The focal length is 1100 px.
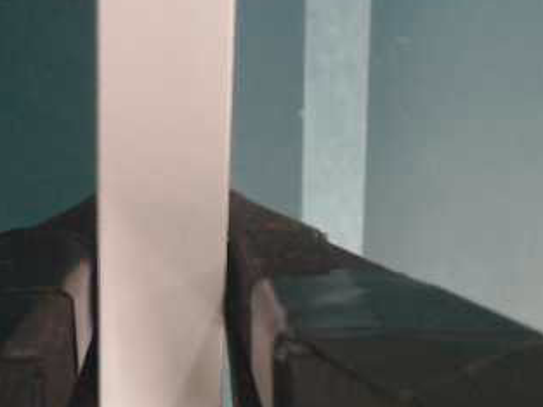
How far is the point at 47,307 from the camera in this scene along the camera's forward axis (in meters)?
0.10

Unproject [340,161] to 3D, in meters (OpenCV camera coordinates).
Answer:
(0.012, -0.007, 0.193)

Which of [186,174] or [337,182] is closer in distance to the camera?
[186,174]

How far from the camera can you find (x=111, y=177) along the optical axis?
0.12 meters

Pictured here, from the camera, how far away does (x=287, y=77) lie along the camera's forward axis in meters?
0.19

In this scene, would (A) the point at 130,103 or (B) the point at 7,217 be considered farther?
(B) the point at 7,217

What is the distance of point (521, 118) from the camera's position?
0.631ft

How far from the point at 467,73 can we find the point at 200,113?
3.13 inches

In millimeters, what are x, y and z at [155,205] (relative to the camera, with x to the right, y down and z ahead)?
(-13, 0, 124)

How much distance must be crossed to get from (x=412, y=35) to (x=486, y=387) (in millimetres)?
120

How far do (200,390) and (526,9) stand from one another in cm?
9.3

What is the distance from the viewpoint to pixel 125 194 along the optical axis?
0.404 feet

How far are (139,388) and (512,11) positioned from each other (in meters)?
0.10

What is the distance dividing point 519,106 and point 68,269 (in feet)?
0.34

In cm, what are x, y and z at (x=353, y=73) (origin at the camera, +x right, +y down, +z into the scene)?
(1.4, -2.2, 18.7)

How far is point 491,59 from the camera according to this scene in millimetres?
189

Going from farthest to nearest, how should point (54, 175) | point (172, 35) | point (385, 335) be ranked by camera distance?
point (54, 175) > point (172, 35) > point (385, 335)

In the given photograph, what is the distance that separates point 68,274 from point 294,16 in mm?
84

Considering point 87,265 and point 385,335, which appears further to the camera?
point 87,265

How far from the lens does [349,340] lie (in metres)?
0.08

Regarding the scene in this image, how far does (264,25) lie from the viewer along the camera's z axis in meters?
0.18

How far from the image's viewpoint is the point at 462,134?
0.633 ft

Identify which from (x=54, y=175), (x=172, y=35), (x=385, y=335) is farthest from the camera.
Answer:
(x=54, y=175)
